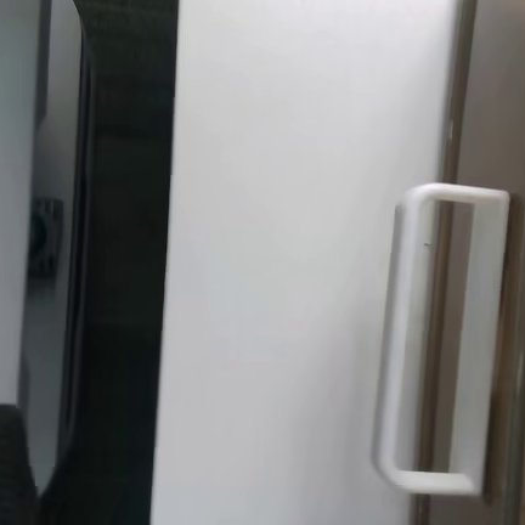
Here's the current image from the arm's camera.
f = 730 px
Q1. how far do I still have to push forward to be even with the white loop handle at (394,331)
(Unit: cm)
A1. 10.5 cm

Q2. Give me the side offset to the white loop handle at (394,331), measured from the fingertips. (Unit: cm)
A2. 3.0 cm right

